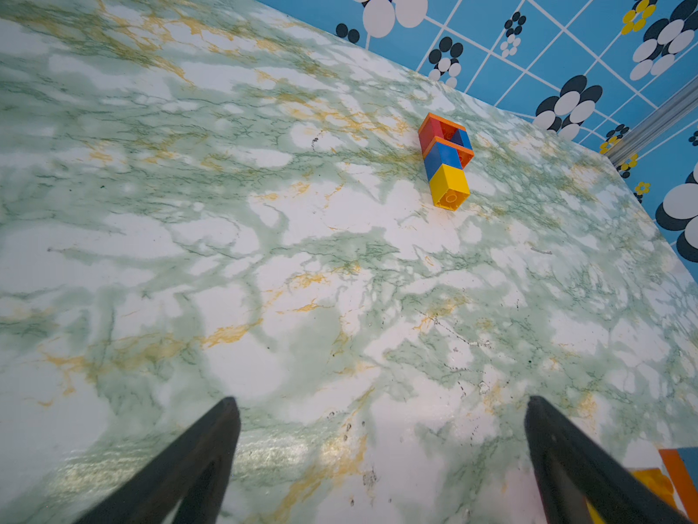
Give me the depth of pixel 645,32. 51.0 cm.
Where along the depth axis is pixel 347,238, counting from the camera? 28.1 cm.
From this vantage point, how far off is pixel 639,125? 68.5 cm.
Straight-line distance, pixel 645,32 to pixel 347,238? 75.9 cm.
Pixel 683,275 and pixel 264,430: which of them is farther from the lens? Pixel 683,275.
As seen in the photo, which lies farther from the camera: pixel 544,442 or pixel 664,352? Pixel 664,352.
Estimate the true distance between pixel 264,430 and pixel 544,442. 15.9 cm.
